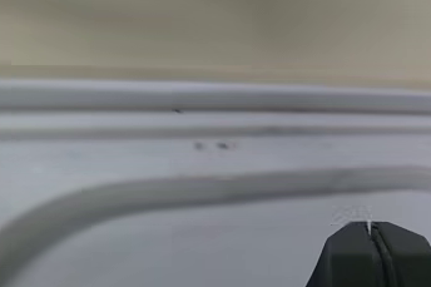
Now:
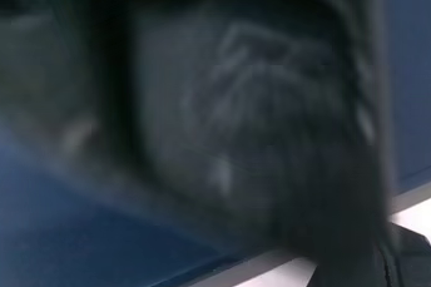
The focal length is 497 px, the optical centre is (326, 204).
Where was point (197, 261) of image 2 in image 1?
out of view
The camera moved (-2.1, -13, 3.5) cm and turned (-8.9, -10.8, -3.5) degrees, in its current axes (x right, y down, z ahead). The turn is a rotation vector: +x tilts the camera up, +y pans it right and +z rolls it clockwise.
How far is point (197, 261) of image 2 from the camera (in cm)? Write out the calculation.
Match in image 1: out of view, so can't triangulate
Depth ≈ 9.2 cm
